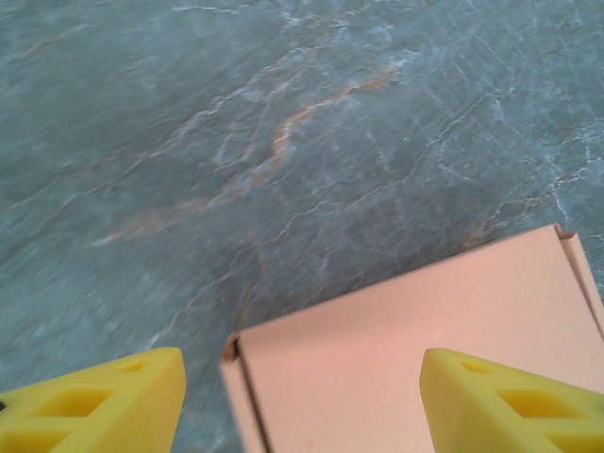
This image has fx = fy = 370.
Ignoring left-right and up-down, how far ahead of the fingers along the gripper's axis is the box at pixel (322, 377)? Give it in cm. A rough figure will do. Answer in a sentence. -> In the gripper's forward direction, the gap from the tips to the box measures 3 cm.
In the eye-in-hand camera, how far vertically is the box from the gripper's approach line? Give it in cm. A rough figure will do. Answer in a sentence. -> Viewed through the wrist-mounted camera, the box is displaced vertically from the gripper's boresight by 4 cm down.
